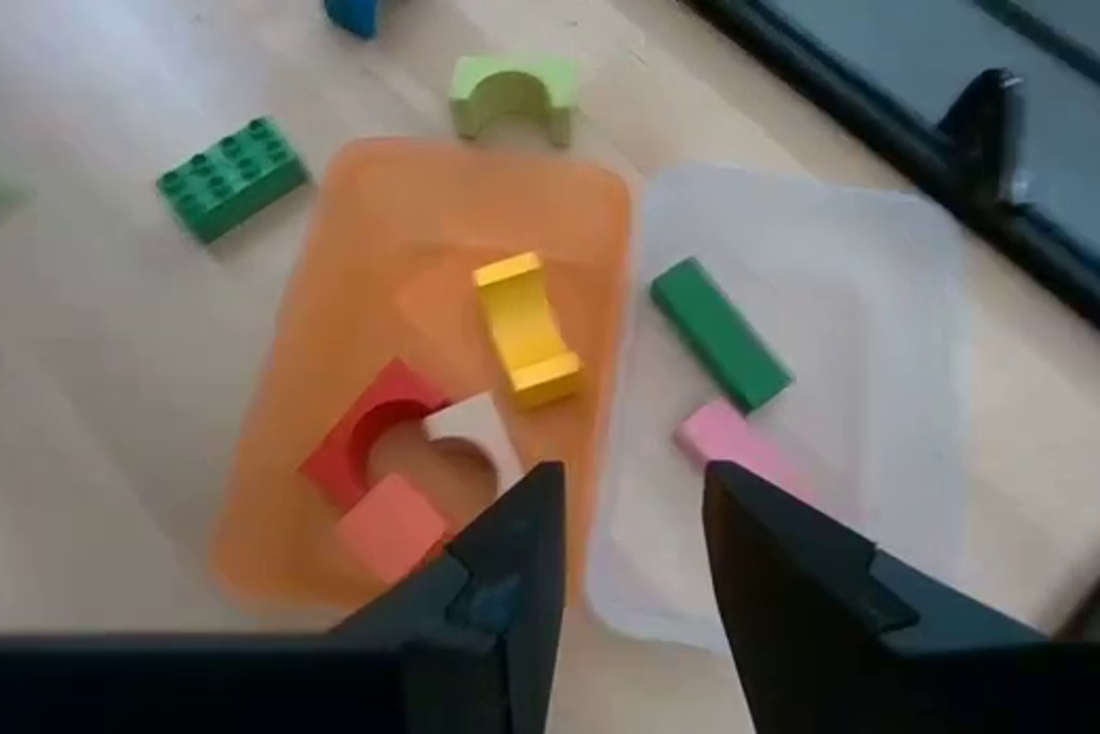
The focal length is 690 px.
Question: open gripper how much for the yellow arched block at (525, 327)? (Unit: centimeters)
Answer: 3.1 cm

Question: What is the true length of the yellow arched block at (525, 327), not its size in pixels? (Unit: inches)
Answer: 2.6 in

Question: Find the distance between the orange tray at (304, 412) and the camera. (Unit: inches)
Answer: 11.5 in

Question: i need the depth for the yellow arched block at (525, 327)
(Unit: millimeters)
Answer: 307 mm

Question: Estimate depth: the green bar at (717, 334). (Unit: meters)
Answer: 0.318 m

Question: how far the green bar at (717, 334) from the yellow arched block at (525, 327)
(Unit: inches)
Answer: 3.5 in

